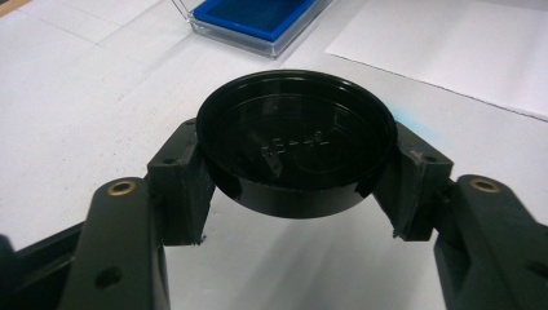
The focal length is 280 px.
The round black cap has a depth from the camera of 81 mm.
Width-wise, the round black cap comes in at 48 mm.
